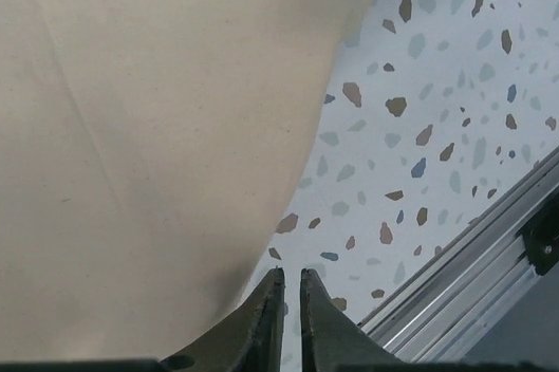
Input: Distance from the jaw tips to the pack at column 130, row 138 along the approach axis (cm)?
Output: 7.5cm.
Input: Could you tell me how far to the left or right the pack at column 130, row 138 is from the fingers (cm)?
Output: 8.1cm left.
